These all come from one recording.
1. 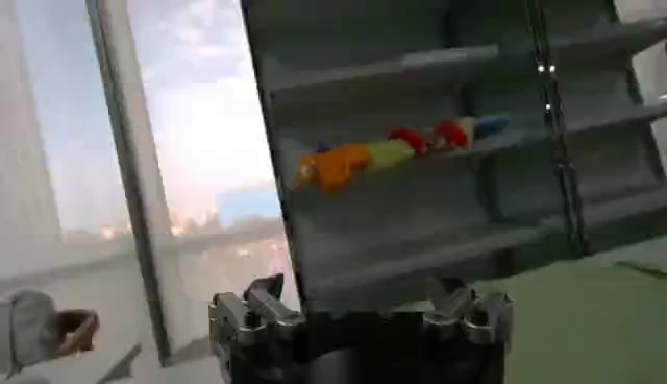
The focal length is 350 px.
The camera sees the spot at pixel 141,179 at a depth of 113.1 centimetres.
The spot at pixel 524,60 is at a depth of 118.2 centimetres.
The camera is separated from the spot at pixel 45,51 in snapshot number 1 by 119.0 centimetres.
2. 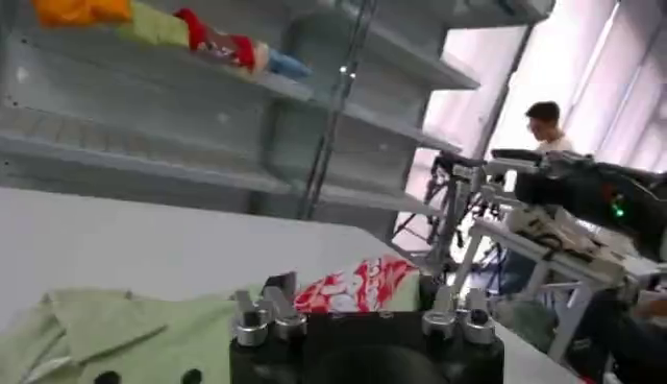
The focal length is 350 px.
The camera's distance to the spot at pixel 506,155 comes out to 39.8 centimetres.
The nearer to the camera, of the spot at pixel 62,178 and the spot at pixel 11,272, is the spot at pixel 11,272.
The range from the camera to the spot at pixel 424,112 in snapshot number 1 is 121.3 centimetres.
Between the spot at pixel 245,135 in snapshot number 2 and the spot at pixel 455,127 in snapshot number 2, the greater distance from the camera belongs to the spot at pixel 455,127 in snapshot number 2.
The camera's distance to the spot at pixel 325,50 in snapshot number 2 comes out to 126.5 centimetres.
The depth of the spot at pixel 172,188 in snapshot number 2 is 141.9 centimetres.
